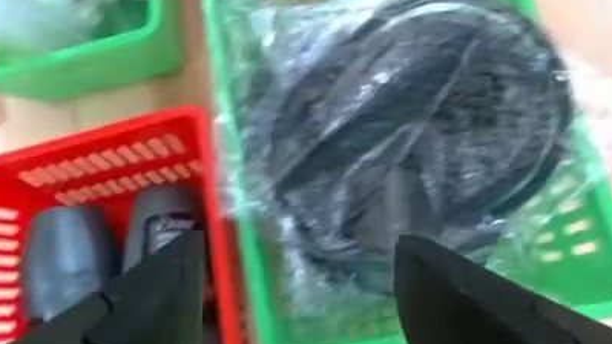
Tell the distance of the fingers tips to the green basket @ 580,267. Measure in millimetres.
about 99 millimetres
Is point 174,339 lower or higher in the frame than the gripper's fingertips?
lower
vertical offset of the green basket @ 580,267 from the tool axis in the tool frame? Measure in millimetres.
26 millimetres down
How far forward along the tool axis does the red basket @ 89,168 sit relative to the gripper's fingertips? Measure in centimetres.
about 10.8 centimetres
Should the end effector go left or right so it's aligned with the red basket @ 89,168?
left
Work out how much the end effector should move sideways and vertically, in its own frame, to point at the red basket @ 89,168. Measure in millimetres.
82 millimetres left, 22 millimetres down
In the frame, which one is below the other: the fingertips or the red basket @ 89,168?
the fingertips
